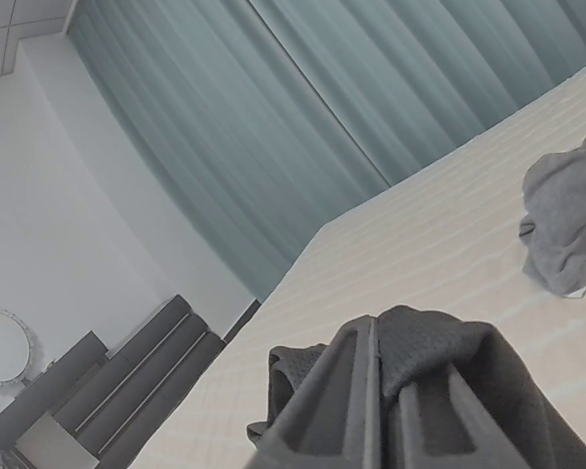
how much deeper in the frame is the point at (186, 130) than the point at (209, 85)
A rough figure will do. Write numbers in words. Answer: Thirty-one centimetres.
How far from the point at (186, 130) is the point at (109, 277)? A rough figure will do. Write numbers in words. Answer: One hundred thirty centimetres.
Camera distance of the point at (194, 291)? A rough figure will do. Write numbers in words. Answer: Two hundred seventy-three centimetres.
From where the camera sits, does the point at (191, 273) lie nearer than the point at (437, 108)? Return a boolean. Answer: False
What's the distance from my viewpoint to the point at (109, 277)? A rough figure will do. Write numbers in words. Answer: Two hundred sixty-nine centimetres.
Straight-line distance, the point at (194, 291) to the point at (191, 273)? A rough figure will do. Write numbers in words. Answer: Fourteen centimetres.
Need depth of the point at (192, 75) from the camera. A rough figure will do. Write numbers in words. Answer: Two hundred six centimetres.
how far between the point at (192, 75) and the point at (209, 85)
A rough figure will do. Write numbers in words. Answer: Fifteen centimetres.
